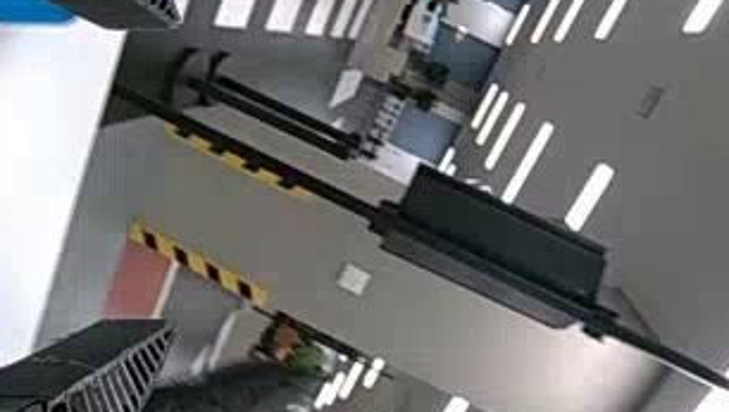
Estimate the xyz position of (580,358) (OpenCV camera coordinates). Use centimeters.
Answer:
(102.8, 72.5, 249.8)

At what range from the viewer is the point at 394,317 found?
8.399 ft

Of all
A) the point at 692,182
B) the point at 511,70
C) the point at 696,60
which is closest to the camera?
the point at 692,182

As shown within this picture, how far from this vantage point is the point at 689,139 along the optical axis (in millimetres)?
3124

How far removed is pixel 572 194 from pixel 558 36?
4.149 meters

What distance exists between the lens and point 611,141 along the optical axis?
4236 mm

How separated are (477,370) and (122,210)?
1.895m

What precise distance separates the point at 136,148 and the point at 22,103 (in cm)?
201.2

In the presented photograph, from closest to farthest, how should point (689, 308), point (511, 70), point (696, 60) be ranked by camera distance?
point (689, 308) → point (696, 60) → point (511, 70)

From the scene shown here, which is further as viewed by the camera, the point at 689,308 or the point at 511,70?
the point at 511,70

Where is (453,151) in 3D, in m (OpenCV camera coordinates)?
(1.899, -1.180, 10.936)

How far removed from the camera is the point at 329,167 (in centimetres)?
269.5

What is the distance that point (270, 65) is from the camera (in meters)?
3.553

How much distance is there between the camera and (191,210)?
100.87 inches

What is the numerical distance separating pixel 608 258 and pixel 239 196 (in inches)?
97.13

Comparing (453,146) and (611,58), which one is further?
(453,146)

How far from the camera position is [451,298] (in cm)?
249.7

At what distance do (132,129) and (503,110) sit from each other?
7.751 m

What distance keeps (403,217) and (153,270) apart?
230.9 centimetres

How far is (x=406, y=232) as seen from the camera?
1662mm

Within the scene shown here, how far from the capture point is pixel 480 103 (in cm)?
1061.7

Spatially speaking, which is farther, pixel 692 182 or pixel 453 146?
pixel 453 146

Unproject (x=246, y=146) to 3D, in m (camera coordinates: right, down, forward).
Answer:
(-0.396, -0.202, 1.723)
